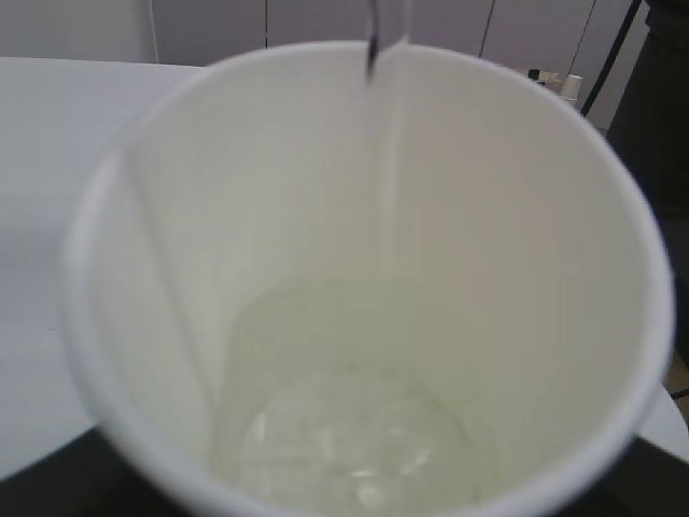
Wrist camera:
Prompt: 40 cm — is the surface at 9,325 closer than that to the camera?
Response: yes

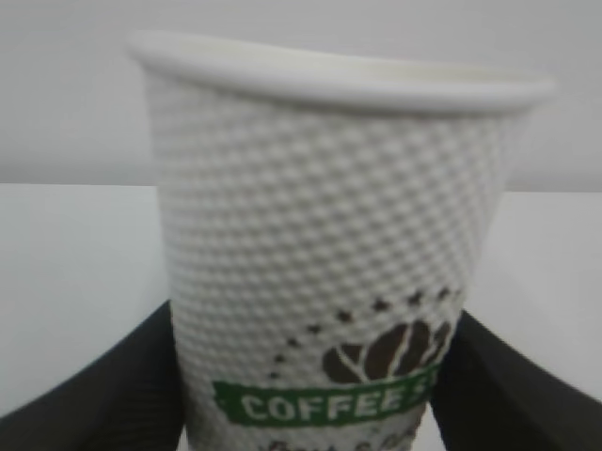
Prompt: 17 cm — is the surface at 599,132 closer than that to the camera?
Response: no

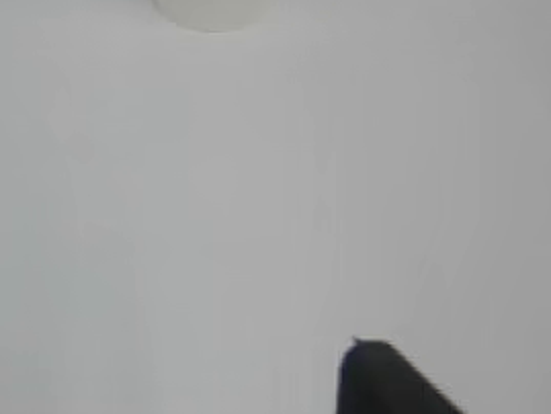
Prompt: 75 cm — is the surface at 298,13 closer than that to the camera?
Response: yes

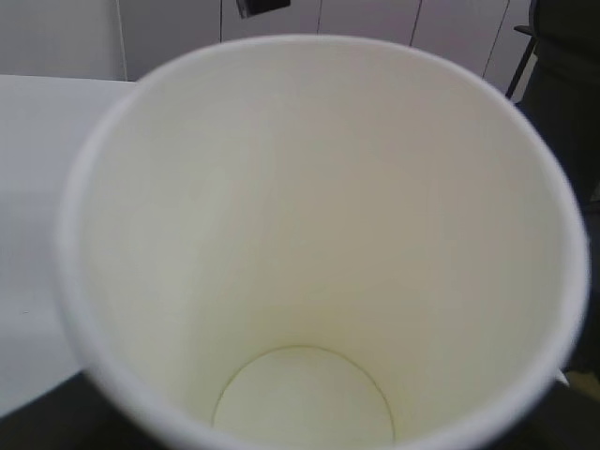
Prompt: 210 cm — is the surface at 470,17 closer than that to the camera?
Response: yes

